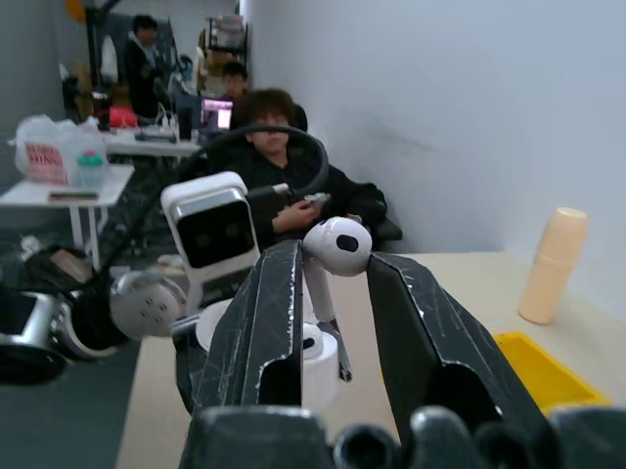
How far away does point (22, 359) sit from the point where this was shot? 304 millimetres
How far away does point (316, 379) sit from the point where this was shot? 145 millimetres
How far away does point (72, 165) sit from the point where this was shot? 1337 millimetres
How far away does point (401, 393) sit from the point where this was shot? 72 millimetres
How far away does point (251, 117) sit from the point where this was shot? 1293 millimetres
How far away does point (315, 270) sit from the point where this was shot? 113 millimetres
